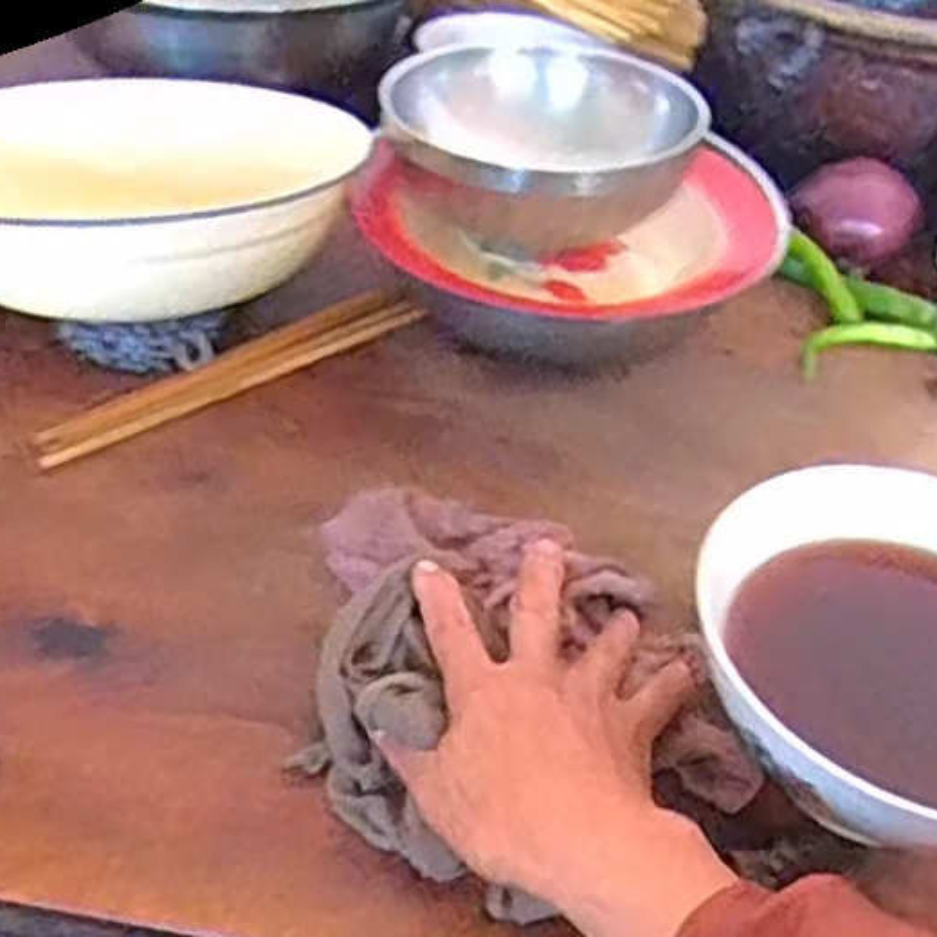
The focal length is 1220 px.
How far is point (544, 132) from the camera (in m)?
0.627
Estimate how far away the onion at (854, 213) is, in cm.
75.1
